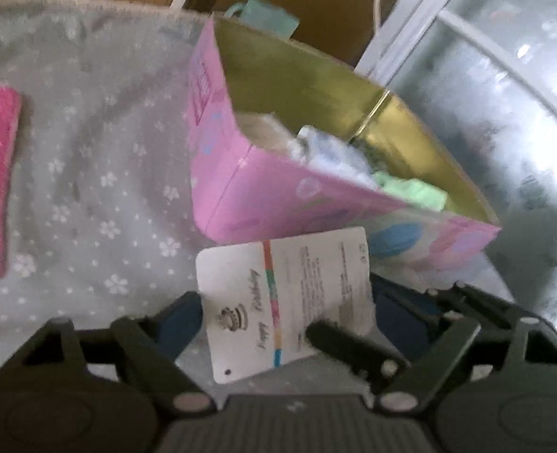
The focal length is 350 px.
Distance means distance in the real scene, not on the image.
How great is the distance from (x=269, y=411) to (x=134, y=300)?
120 mm

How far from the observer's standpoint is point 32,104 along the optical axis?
0.206 m

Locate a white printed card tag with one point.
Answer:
[281, 302]

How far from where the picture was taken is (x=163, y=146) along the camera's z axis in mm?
248

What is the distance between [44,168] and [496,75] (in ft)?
1.987

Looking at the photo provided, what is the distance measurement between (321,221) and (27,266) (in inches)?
6.68

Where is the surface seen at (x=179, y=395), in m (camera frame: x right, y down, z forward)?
(-0.020, 0.034, 0.062)

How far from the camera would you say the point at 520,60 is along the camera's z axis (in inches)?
16.14

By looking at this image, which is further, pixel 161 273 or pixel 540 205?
pixel 540 205

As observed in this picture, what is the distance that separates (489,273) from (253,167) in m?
0.367

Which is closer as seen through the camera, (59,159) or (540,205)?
(59,159)

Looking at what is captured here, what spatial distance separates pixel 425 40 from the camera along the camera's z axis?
53.2cm

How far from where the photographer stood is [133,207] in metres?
0.192

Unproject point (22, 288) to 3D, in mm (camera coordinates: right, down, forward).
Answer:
(-119, 30, 127)

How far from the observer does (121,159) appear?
215 millimetres

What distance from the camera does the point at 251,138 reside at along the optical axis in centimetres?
26.3

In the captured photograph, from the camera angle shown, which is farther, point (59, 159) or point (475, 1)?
point (475, 1)

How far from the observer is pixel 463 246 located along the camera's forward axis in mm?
290
